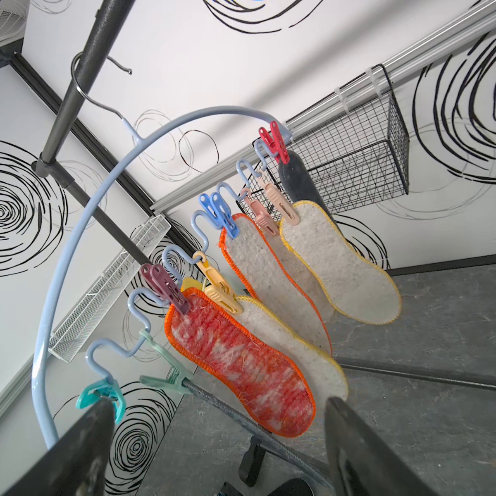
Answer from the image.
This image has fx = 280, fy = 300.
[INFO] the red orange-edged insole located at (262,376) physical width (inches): 2.1
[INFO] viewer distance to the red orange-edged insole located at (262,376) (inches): 10.4
